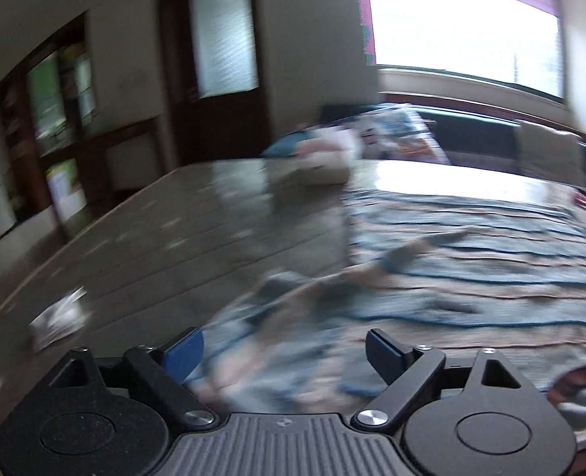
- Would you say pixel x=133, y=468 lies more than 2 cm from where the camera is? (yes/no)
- Yes
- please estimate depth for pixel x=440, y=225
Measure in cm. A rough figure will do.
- Around 34 cm
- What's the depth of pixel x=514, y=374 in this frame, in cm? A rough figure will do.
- Around 7 cm
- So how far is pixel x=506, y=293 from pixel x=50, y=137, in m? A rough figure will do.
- Around 4.38 m
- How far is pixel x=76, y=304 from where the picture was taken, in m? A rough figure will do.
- Around 0.24 m
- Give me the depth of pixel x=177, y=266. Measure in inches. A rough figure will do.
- Around 12 in
